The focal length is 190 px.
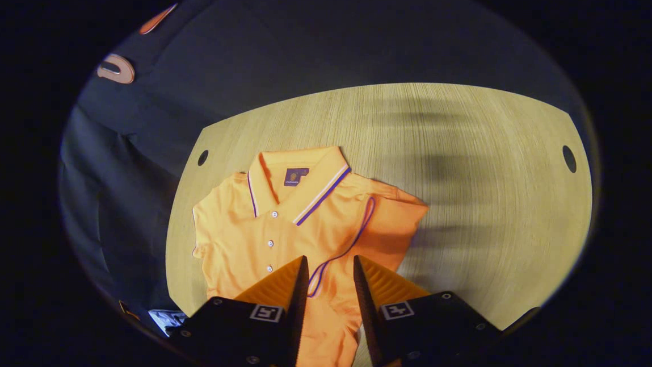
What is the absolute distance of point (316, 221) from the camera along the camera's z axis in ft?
0.72

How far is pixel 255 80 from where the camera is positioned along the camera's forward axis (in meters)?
0.28

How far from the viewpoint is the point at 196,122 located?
459 millimetres

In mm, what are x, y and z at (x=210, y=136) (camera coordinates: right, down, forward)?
(-345, -158, 446)

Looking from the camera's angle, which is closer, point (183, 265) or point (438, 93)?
point (438, 93)

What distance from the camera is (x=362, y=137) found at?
238 mm

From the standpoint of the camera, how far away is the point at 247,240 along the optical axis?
249 mm

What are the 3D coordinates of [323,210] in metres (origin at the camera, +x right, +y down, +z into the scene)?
(-0.003, 0.037, 0.219)

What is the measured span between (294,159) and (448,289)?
0.28 metres

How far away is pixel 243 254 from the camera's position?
0.24 meters

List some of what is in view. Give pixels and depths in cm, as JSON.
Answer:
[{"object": "pale wood-grain table", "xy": [471, 160], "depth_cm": 16.6}, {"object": "sleeve", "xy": [381, 223], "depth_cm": 18.3}, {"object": "orange short-sleeved polo shirt", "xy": [278, 229], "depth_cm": 23.5}]

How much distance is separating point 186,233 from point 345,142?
450 mm

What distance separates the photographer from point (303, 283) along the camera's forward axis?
10.3 centimetres

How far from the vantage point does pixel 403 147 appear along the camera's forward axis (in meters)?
0.21

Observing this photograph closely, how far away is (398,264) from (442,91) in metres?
0.28

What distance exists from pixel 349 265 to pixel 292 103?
1.093ft

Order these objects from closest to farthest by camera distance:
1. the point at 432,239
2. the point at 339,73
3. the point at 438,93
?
1. the point at 432,239
2. the point at 438,93
3. the point at 339,73

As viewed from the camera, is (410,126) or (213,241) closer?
(410,126)
